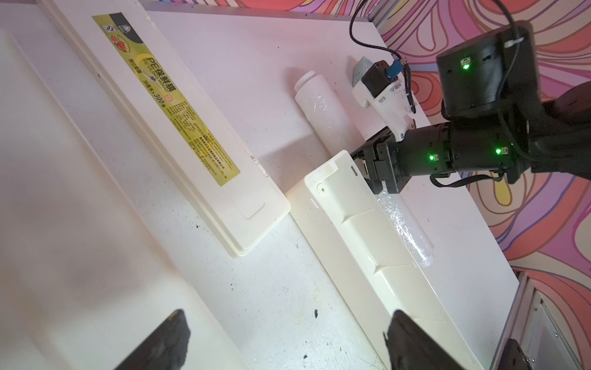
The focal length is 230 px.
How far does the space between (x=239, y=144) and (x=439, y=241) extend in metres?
0.42

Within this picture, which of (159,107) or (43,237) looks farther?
(159,107)

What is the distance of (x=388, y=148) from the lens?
29.9cm

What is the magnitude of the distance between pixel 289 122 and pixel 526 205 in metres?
0.59

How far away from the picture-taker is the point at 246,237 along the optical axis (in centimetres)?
24.7

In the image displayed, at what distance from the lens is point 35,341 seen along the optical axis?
0.12 m

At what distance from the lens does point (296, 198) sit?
28.9 cm

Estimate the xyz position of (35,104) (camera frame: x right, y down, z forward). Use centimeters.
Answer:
(-16.9, -4.9, 14.4)

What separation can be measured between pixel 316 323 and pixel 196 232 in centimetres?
17.5

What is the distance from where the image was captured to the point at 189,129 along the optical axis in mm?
259

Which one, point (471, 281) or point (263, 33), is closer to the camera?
point (263, 33)

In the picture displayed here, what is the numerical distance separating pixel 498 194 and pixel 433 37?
394mm

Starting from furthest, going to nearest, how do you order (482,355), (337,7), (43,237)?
(337,7), (482,355), (43,237)

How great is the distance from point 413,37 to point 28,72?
74.2 centimetres

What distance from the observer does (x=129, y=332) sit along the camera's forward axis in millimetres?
137

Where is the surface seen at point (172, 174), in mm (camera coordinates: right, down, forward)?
(-136, -11, 250)

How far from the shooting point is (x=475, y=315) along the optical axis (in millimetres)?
446

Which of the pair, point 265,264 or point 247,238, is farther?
point 265,264

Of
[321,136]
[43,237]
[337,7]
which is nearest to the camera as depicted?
[43,237]

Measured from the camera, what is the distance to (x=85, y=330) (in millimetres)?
128

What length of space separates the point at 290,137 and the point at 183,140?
0.512 feet

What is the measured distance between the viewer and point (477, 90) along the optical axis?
23.4 cm

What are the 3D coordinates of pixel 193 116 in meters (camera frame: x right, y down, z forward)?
(-0.117, -0.072, 0.263)
